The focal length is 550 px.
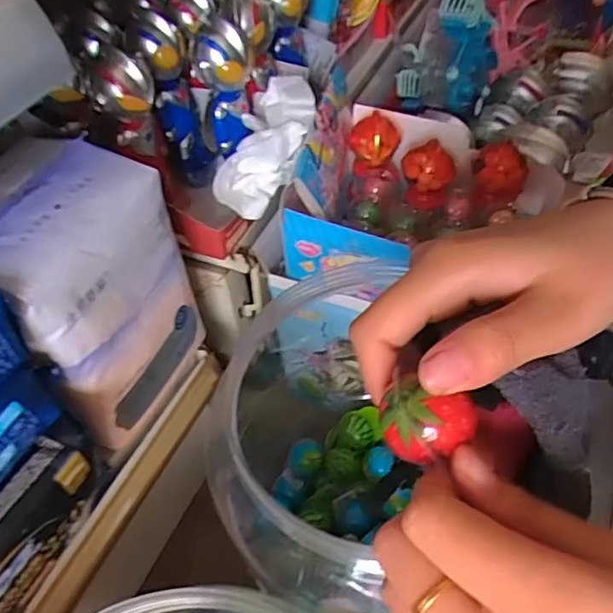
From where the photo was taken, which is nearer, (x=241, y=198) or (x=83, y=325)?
(x=83, y=325)

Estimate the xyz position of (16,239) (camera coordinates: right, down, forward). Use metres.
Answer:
(-0.159, -0.037, 0.306)

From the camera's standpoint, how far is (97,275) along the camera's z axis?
1.065 ft

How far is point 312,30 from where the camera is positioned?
1.768ft

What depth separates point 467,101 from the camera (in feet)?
1.963

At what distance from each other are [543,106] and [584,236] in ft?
1.656

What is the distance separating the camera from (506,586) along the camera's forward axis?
13.6 centimetres

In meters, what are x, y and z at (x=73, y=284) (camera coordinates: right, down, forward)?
(-0.129, -0.012, 0.309)

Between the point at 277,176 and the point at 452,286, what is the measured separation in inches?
11.19

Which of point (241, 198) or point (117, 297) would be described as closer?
point (117, 297)

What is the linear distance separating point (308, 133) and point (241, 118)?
5.8 centimetres

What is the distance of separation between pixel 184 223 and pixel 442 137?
0.736ft

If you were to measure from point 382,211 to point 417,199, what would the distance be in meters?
0.037

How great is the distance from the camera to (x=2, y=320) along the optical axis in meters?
0.272

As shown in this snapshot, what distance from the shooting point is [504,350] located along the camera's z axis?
0.168 m

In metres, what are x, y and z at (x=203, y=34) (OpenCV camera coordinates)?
(-0.075, -0.198, 0.408)

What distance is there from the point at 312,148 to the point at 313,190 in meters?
0.034

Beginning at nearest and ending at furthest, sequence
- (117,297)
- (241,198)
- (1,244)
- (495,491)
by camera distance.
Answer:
1. (495,491)
2. (1,244)
3. (117,297)
4. (241,198)

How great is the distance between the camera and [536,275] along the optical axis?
183mm

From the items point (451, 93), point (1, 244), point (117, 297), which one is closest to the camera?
point (1, 244)

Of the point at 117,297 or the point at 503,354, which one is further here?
the point at 117,297

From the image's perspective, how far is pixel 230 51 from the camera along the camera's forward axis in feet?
1.345

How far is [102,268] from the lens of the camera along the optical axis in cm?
32.7
